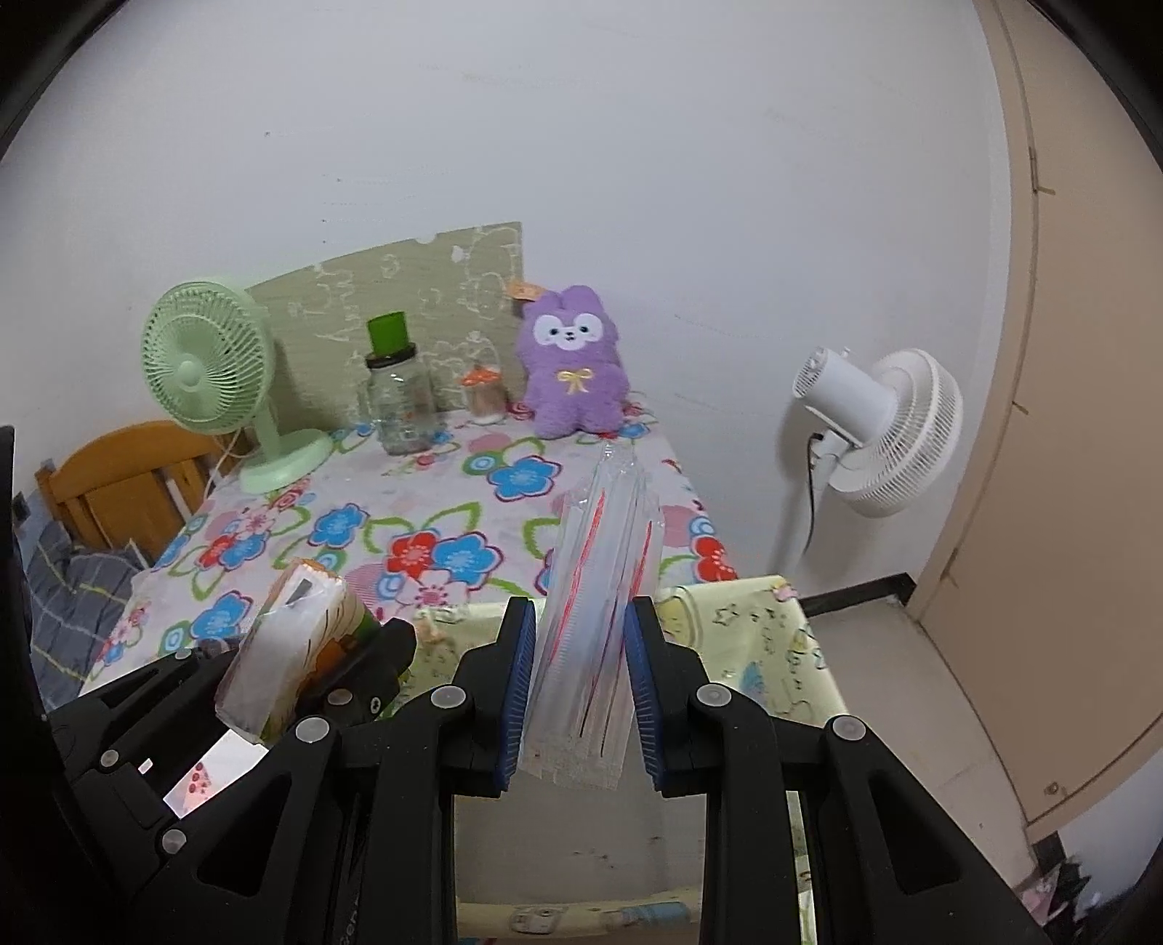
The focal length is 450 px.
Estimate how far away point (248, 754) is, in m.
0.200
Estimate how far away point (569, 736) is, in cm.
11.2
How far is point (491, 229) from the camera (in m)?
0.553
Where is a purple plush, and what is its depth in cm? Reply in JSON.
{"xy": [567, 339], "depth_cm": 55.8}
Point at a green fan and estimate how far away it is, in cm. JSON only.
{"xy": [208, 349], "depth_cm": 37.5}
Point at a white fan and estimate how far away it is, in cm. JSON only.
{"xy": [894, 418], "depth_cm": 54.0}
